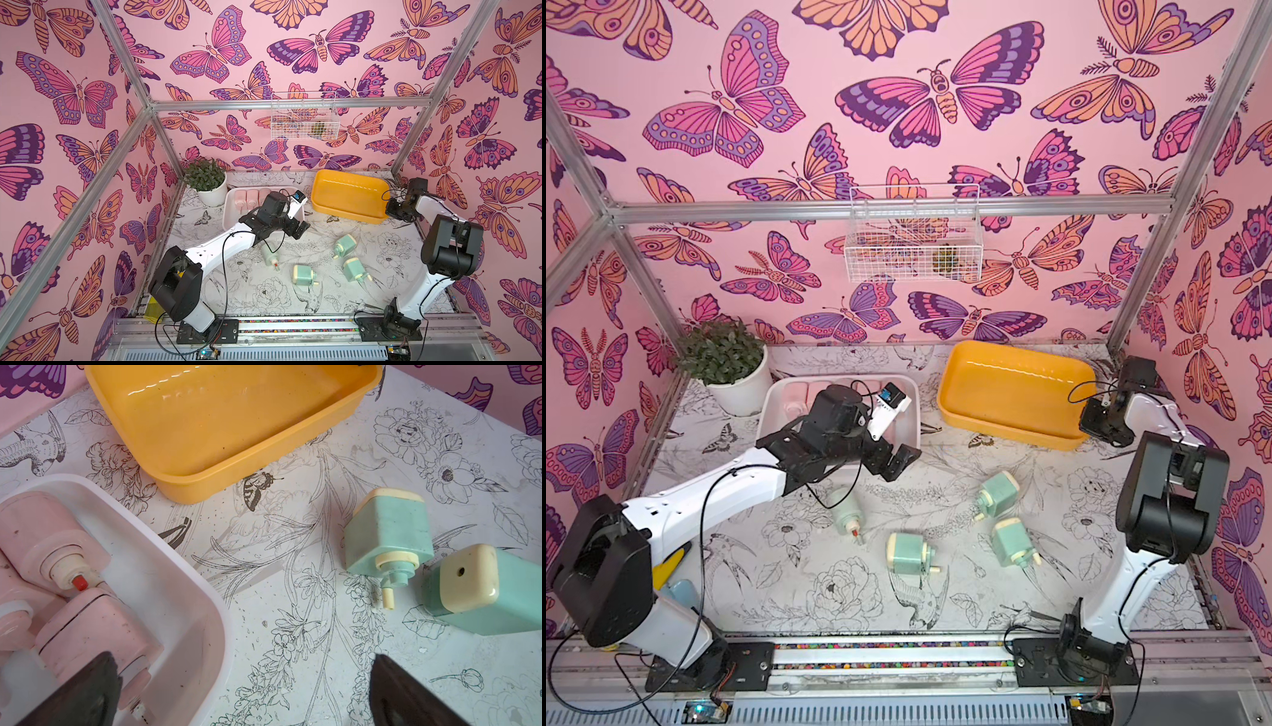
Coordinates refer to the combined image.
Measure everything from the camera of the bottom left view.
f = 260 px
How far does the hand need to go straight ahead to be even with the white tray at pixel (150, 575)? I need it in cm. 15.9
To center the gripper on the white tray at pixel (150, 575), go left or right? left
